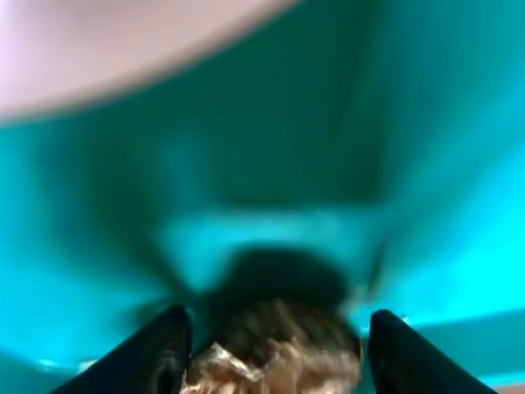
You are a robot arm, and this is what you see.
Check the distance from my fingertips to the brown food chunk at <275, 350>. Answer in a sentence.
The gap between the jaw tips and the brown food chunk at <275, 350> is about 0.9 centimetres.
